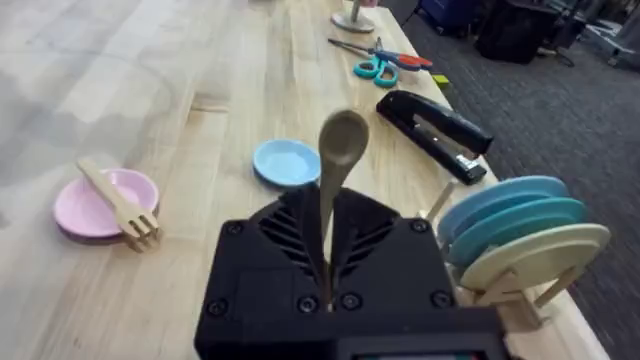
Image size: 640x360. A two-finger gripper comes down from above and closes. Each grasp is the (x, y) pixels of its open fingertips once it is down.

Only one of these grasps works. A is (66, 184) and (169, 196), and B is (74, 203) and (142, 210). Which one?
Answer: A

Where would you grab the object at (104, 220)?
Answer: [[48, 220], [164, 195]]

